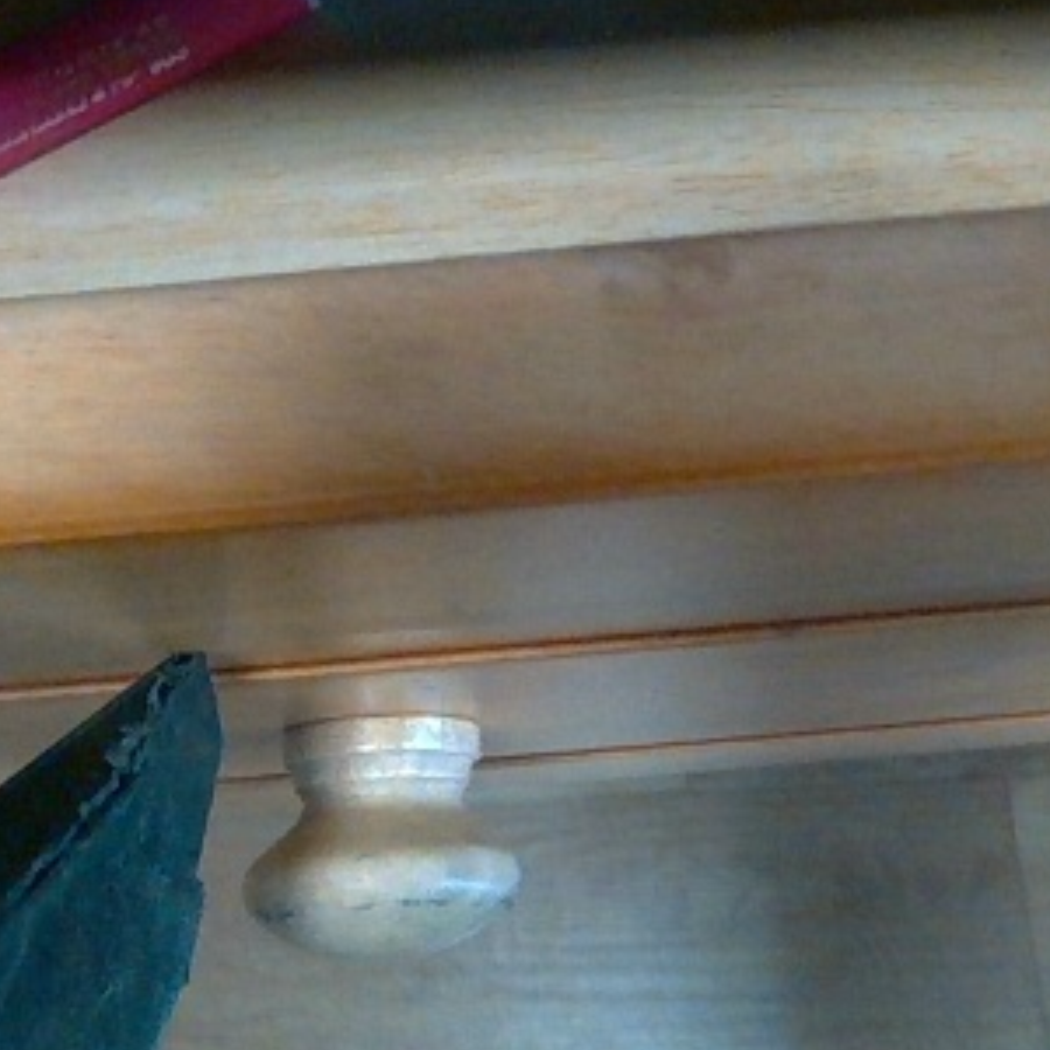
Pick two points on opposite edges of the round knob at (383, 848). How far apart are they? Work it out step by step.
Actual span ≈ 1.9 cm
Edge pixels: (383, 715), (383, 953)
Apparent span = 953 − 715 = 238 px
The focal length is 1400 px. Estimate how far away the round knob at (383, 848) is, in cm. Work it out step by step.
Distance = focal length × actual span ÷ apparent span = 1400 × 1.9 ÷ 238 = 11.2 cm
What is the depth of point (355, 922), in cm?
11.0
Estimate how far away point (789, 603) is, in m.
0.095
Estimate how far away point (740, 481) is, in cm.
7.0
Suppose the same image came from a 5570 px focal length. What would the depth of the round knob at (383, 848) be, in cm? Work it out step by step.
Distance = focal length × actual span ÷ apparent span = 5570 × 1.9 ÷ 238 = 44.5 cm
